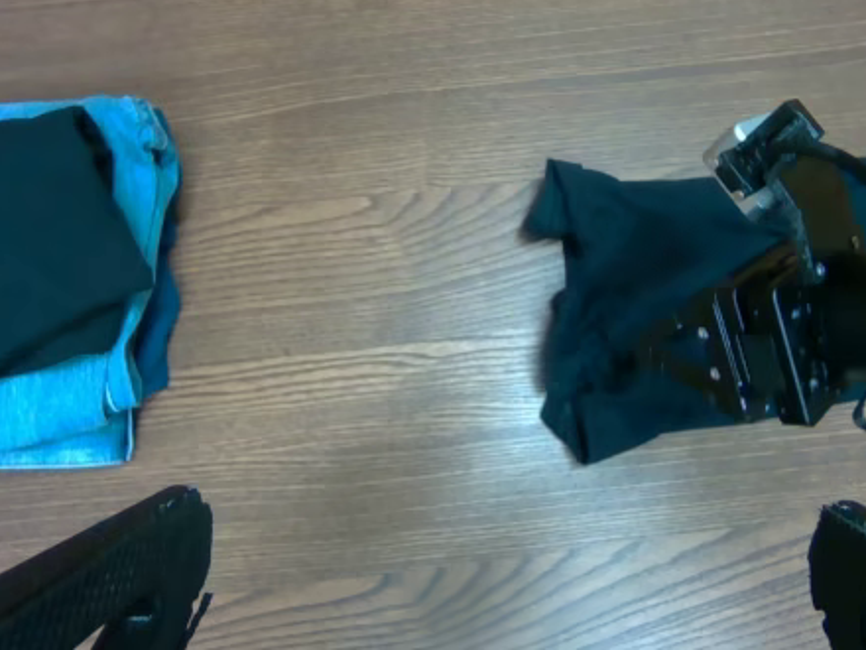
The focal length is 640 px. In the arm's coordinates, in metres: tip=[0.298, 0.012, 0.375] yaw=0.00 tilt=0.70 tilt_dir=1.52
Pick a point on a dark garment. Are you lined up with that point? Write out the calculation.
Dark garment: at (16, 268)
Where the gripper would land, going straight down: (489, 470)
Offset right in the picture ≈ -0.286 m
Offset up in the picture ≈ 0.115 m
Picture right, in the arm's axes = (cos(yaw), sin(yaw)) = (cos(0.00), sin(0.00)) = (1.000, 0.000)
Picture up, in the arm's axes = (-sin(yaw), cos(yaw)) = (0.000, 1.000)
Move = offset right · picture right + offset up · picture up = -0.286 · (1.000, 0.000) + 0.115 · (0.000, 1.000) = (-0.286, 0.115) m
New position = tip + move = (0.298, 0.012) + (-0.286, 0.115) = (0.012, 0.127) m
Length of the move = √((-0.286)² + 0.115²) = 0.308 m
Lined up (within 0.02 m)? 0.308 ≥ 0.02, so no
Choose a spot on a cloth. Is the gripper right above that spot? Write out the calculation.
Cloth: at (660, 237)
Where the gripper would land, going straight down: (489, 470)
Offset right in the picture ≈ 0.131 m
Offset up in the picture ≈ 0.178 m
Picture right, in the arm's axes = (cos(yaw), sin(yaw)) = (cos(0.00), sin(0.00)) = (1.000, 0.000)
Picture up, in the arm's axes = (-sin(yaw), cos(yaw)) = (0.000, 1.000)
Move = offset right · picture right + offset up · picture up = 0.131 · (1.000, 0.000) + 0.178 · (0.000, 1.000) = (0.131, 0.178) m
New position = tip + move = (0.298, 0.012) + (0.131, 0.178) = (0.429, 0.190) m
Length of the move = √(0.131² + 0.178²) = 0.221 m
Lined up (within 0.02 m)? 0.221 ≥ 0.02, so no
